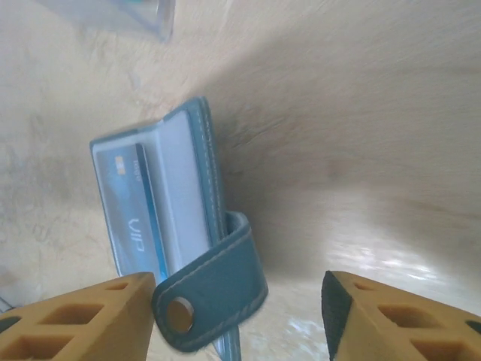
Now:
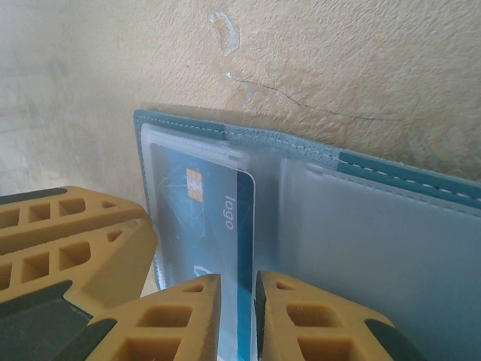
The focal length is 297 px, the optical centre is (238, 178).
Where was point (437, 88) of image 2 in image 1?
[212, 91]
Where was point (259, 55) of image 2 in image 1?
[149, 89]
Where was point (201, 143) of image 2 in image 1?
[123, 139]
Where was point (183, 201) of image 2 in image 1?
[117, 179]
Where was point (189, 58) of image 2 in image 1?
[118, 97]
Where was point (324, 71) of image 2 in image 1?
[175, 92]
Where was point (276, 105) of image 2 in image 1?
[160, 113]
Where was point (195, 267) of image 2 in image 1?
[129, 223]
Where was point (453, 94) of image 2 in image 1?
[217, 93]
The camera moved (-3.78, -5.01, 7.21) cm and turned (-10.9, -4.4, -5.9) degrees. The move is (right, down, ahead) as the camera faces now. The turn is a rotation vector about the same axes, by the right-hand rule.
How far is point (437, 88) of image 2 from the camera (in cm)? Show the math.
In image 1: (212, 91)
Lens distortion: small
Without the rotation = (212, 91) rotated by (10.9, 4.4, 5.9) degrees = (247, 24)
Disparity in x = 247 - 437 = -190 px
Pixels from centre = 247 - 238 = 9 px
Depth = (focal length · move right - pixels from centre · move ahead) / disparity = (297 · (-3.78) - 9 · 7.21) / (-190) = (-1122.66 - 64.89) / (-190) = -1187.55 / (-190) = 6.3 cm
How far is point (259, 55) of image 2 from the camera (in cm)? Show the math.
In image 1: (149, 89)
Lens distortion: small
Without the rotation = (149, 89) rotated by (10.9, 4.4, 5.9) degrees = (180, 17)
Disparity in x = 180 - 259 = -79 px
Pixels from centre = 180 - 238 = -58 px
Depth = (focal length · move right - pixels from centre · move ahead) / disparity = (297 · (-3.78) - (-58) · 7.21) / (-79) = (-1122.66 - (-418.18)) / (-79) = -704.48 / (-79) = 8.9 cm
